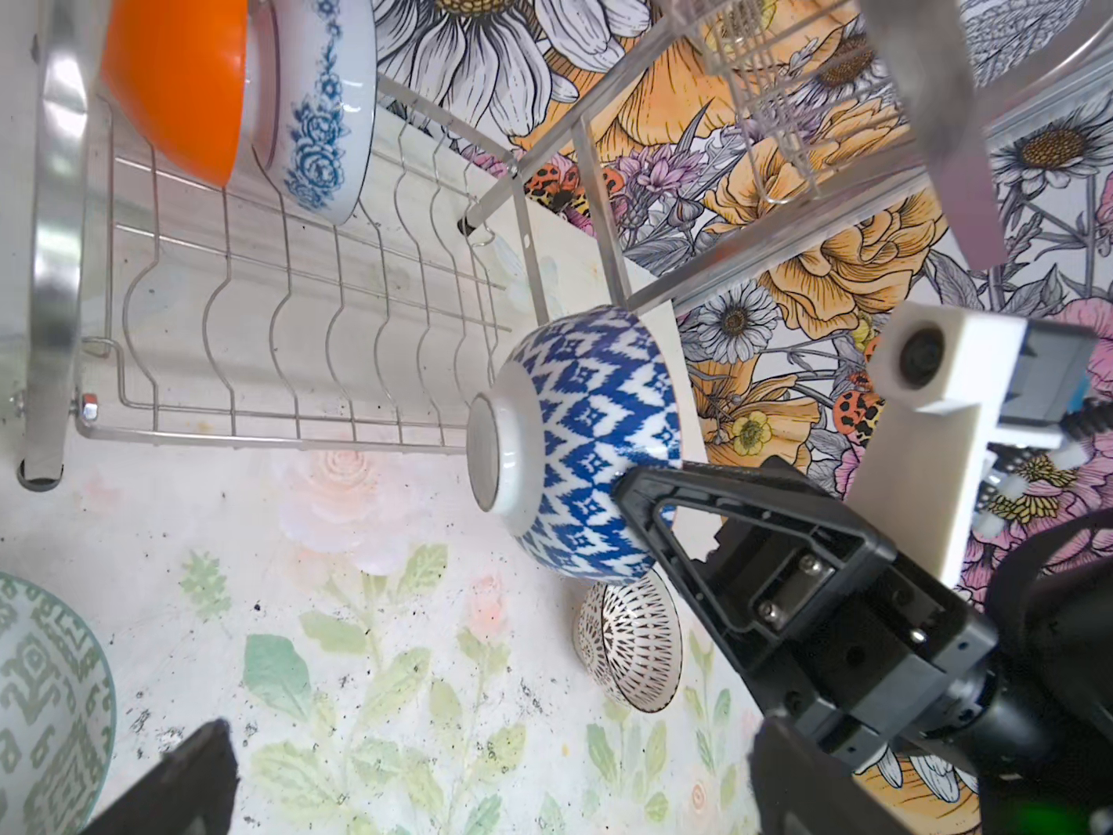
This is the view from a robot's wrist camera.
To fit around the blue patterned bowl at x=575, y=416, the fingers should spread 0.087 m.
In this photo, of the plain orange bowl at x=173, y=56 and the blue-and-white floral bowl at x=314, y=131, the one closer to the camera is the plain orange bowl.
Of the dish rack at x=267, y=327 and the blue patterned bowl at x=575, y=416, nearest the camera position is the blue patterned bowl.
